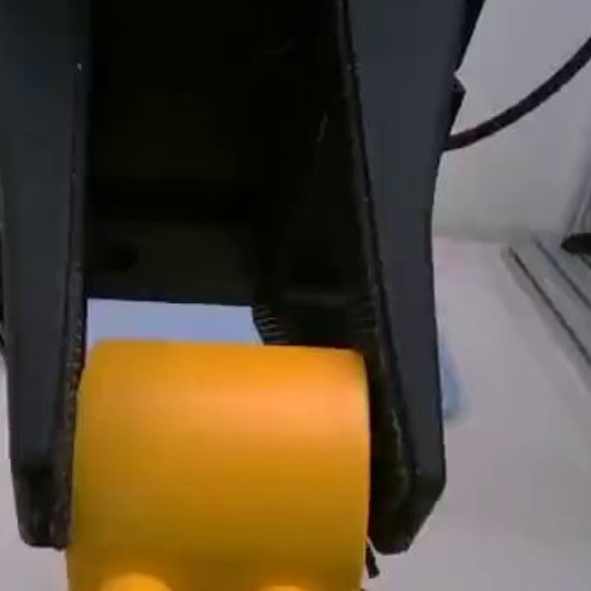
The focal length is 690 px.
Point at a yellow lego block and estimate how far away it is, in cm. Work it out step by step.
Pixel: (223, 466)
Edges: (69, 547), (362, 566)
Span in pixels = sqrt((362 - 69)**2 + (566 - 547)**2) = 294 px
Actual span ~ 3.1 cm
Distance from the camera = focal length * actual span / span in pixels = 690 * 3.1 / 294 = 7.3 cm
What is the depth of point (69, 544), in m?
0.073
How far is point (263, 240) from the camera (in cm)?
13.5
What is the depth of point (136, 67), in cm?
11.2
